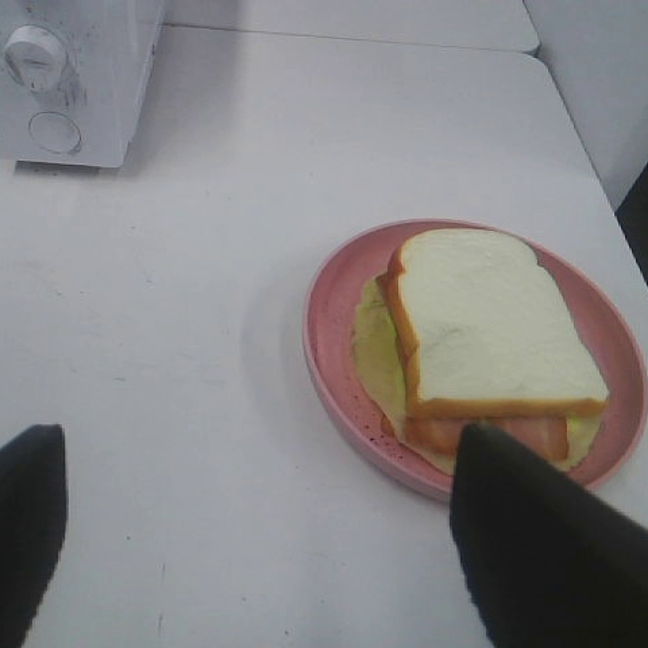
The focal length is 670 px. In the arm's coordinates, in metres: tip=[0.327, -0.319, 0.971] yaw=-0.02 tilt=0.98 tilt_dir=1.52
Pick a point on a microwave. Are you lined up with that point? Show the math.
Microwave: at (47, 68)
Spot straight below the gripper: below the picture
Error right in the picture ≈ -0.124 m
Error up in the picture ≈ 0.327 m
Picture right, in the arm's axes = (cos(yaw), sin(yaw)) = (cos(-0.02), sin(-0.02)) = (1.000, -0.020)
Picture up, in the arm's axes = (-sin(yaw), cos(yaw)) = (0.020, 1.000)
Move = error right × picture right + error up × picture up = -0.124 × (1.000, -0.020) + 0.327 × (0.020, 1.000) = (-0.117, 0.329) m
Goal = tip + move = (0.327, -0.319) + (-0.117, 0.329) = (0.210, 0.010) m
Distance to move = √((-0.117)² + 0.329²) = 0.349 m
Lined up (within 0.02 m)? 0.349 ≥ 0.02, so no
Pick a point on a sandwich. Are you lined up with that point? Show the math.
Sandwich: at (492, 338)
Spot straight below the gripper: below the picture
Error right in the picture ≈ 0.149 m
Error up in the picture ≈ 0.162 m
Picture right, in the arm's axes = (cos(yaw), sin(yaw)) = (cos(-0.02), sin(-0.02)) = (1.000, -0.020)
Picture up, in the arm's axes = (-sin(yaw), cos(yaw)) = (0.020, 1.000)
Move = error right × picture right + error up × picture up = 0.149 × (1.000, -0.020) + 0.162 × (0.020, 1.000) = (0.152, 0.159) m
Goal = tip + move = (0.327, -0.319) + (0.152, 0.159) = (0.479, -0.160) m
Distance to move = √(0.152² + 0.159²) = 0.220 m
Lined up (within 0.02 m)? 0.220 ≥ 0.02, so no
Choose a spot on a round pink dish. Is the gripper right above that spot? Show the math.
Round pink dish: at (323, 346)
Spot straight below the gripper: below the picture
Error right in the picture ≈ 0.057 m
Error up in the picture ≈ 0.177 m
Picture right, in the arm's axes = (cos(yaw), sin(yaw)) = (cos(-0.02), sin(-0.02)) = (1.000, -0.020)
Picture up, in the arm's axes = (-sin(yaw), cos(yaw)) = (0.020, 1.000)
Move = error right × picture right + error up × picture up = 0.057 × (1.000, -0.020) + 0.177 × (0.020, 1.000) = (0.061, 0.176) m
Goal = tip + move = (0.327, -0.319) + (0.061, 0.176) = (0.388, -0.143) m
Distance to move = √(0.061² + 0.176²) = 0.186 m
Lined up (within 0.02 m)? 0.186 ≥ 0.02, so no
